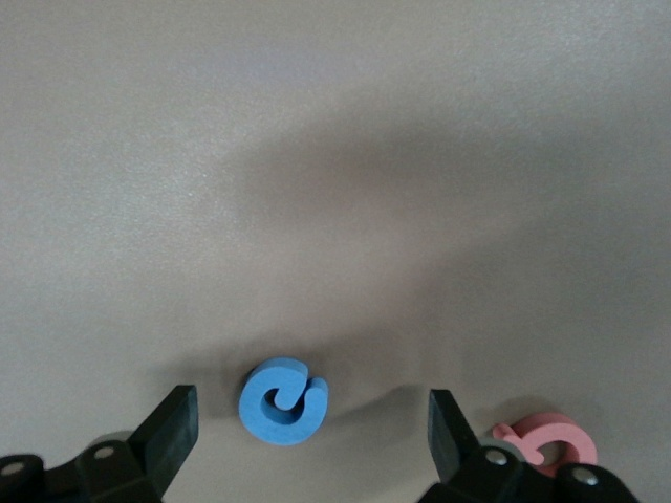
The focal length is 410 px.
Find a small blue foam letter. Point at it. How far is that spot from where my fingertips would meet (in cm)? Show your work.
Where the fingertips would meet: at (313, 409), depth ≈ 16.4 cm
Small blue foam letter: at (283, 406), depth ≈ 14.9 cm
Ahead = object depth - fingertip depth = 14.9 - 16.4 = -1.5 cm
Right of the fingertips ≈ -1.0 cm
Down from the fingertips ≈ -0.7 cm
Straight-line distance = √(ahead² + right² + down²) = √((-1.5)² + (-1.0)² + (-0.7)²) = 1.9 cm
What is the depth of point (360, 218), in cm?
14.3
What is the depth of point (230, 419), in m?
0.16
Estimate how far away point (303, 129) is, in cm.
13.7
